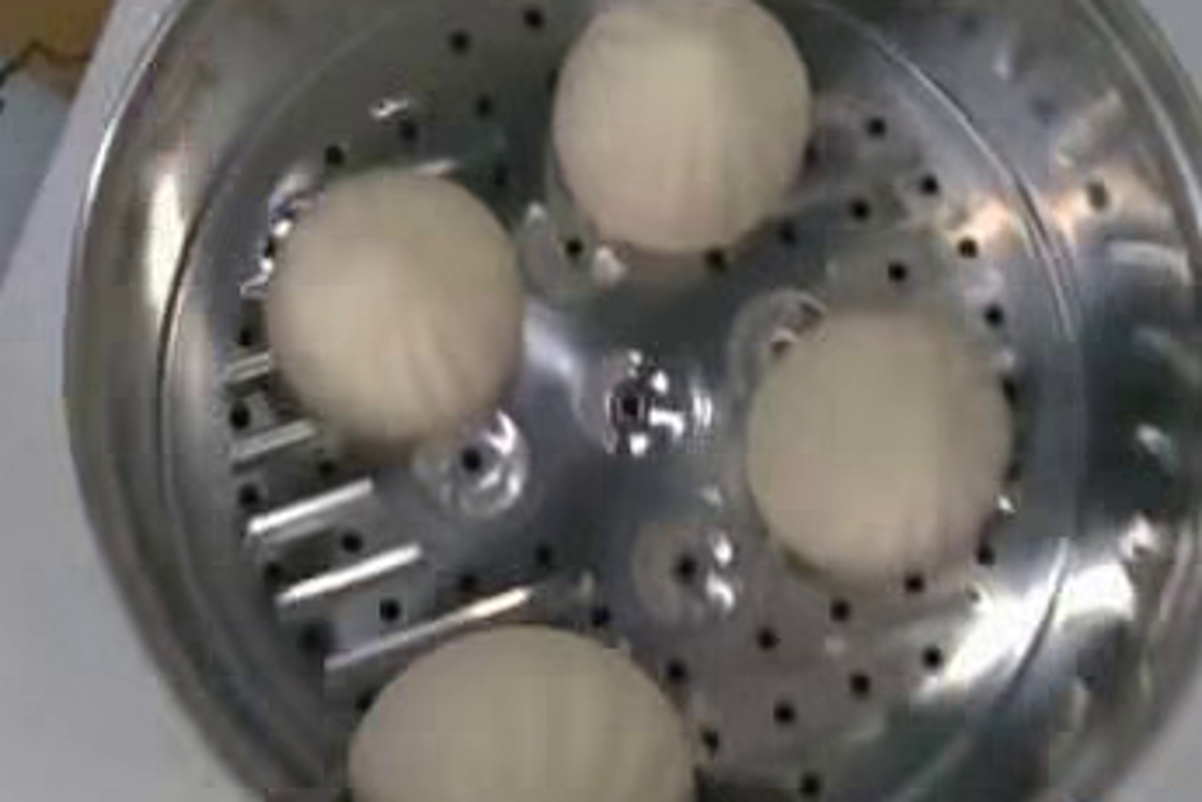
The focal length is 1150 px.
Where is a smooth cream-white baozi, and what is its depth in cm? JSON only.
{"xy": [681, 102], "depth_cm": 32.0}
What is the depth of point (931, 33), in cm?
34.1
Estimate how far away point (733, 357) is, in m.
0.352
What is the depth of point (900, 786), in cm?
31.6
